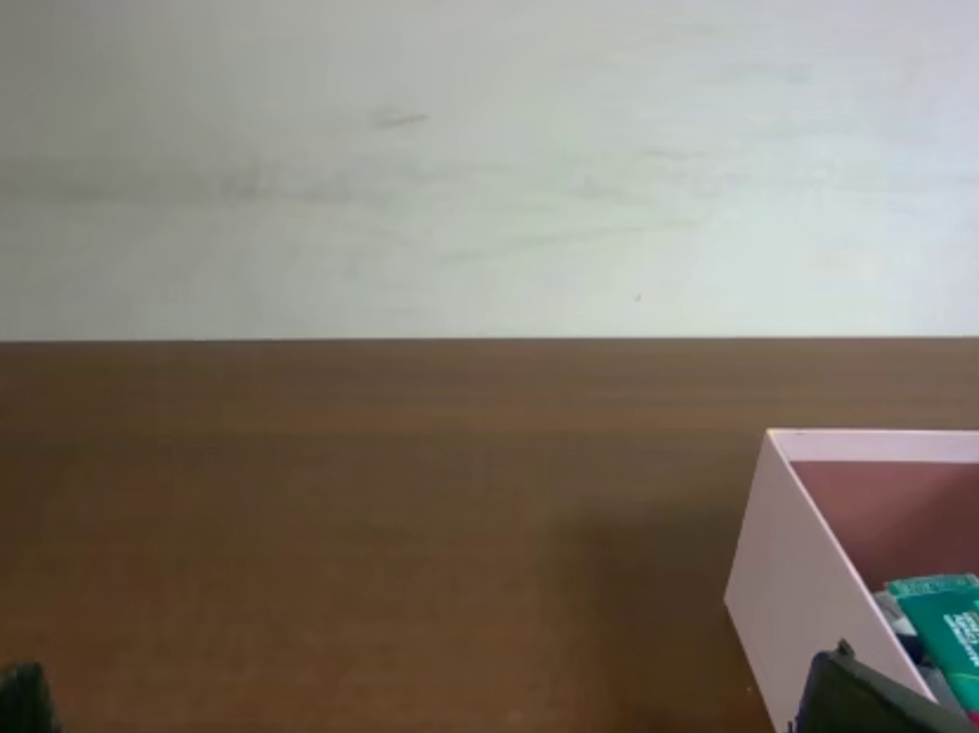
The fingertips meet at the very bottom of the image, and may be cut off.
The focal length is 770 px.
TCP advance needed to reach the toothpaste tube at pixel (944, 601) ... 5.8in.
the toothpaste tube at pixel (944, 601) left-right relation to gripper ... Right.
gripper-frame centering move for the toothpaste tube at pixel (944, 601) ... Right: 7.2in / down: 4.1in.
